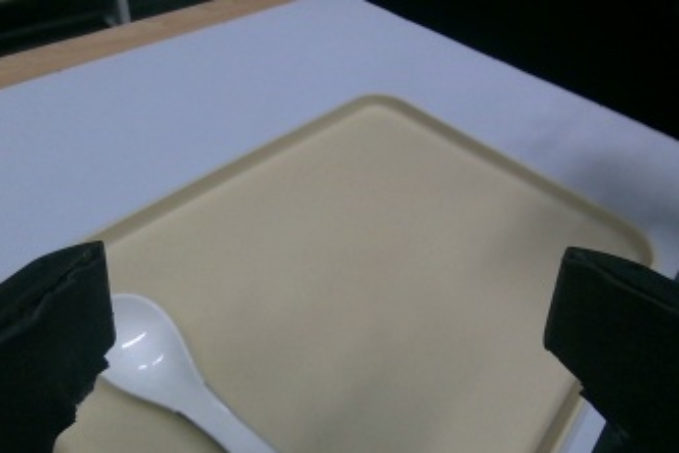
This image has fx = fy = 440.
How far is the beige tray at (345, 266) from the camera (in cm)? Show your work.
True size ≈ 27.0 cm
Opposite edges: (176, 193), (571, 411)
Size in the image = √((571 - 176)² + (411 - 193)²) = 451 px
Distance = focal length · true size / size in the image = 440 · 27.0 / 451 = 26.3 cm
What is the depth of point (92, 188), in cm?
31.7
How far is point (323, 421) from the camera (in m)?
0.222
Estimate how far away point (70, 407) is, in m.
0.072
